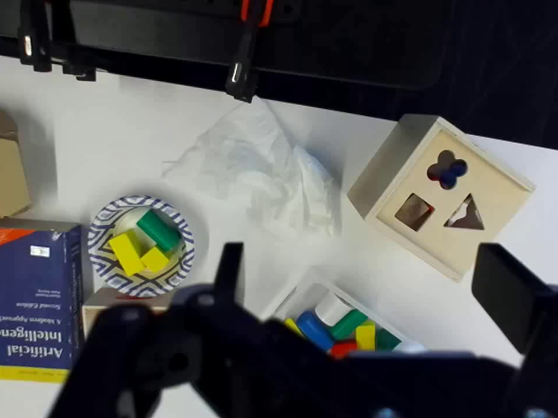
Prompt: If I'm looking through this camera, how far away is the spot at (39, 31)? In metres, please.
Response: 0.450m

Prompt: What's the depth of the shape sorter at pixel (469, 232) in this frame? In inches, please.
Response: 19.4in

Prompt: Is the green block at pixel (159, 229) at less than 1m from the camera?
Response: yes

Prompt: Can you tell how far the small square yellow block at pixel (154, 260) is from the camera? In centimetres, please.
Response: 61.0cm

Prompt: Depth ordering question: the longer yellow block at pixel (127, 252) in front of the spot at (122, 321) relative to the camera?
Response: no

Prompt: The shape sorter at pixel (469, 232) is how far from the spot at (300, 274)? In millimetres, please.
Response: 258mm

